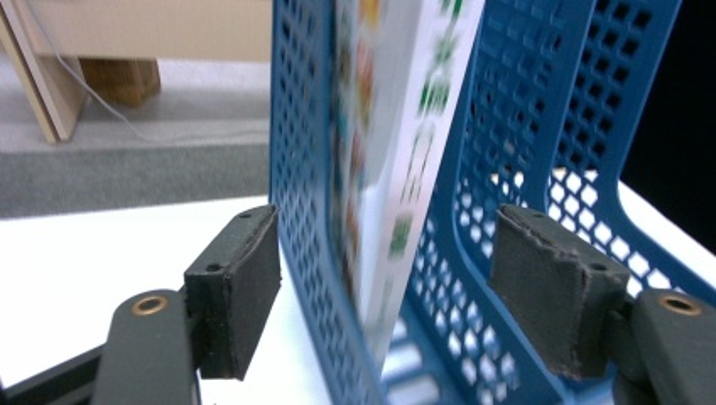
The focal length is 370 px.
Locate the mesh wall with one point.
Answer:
[313,210]

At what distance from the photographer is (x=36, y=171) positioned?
1.227 meters

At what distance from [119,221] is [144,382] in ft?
1.054

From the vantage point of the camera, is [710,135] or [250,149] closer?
[710,135]

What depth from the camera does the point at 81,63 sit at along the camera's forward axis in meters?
1.475

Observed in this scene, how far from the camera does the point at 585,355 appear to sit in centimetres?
7.2

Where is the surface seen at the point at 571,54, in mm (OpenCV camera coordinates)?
(137, -95, 232)

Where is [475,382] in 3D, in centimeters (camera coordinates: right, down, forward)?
(7.7, 11.6, 23.6)

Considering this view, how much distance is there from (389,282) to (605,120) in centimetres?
27.3

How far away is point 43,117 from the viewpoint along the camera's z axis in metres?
1.280

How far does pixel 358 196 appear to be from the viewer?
0.162m

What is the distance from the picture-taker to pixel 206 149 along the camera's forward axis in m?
1.485

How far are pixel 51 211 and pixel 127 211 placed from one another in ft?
3.529

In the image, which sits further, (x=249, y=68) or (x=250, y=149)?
(x=249, y=68)

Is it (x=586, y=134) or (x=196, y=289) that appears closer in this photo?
(x=196, y=289)

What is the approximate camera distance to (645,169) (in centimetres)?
105.6

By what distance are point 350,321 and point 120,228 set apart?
0.787ft

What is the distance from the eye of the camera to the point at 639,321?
0.203 feet
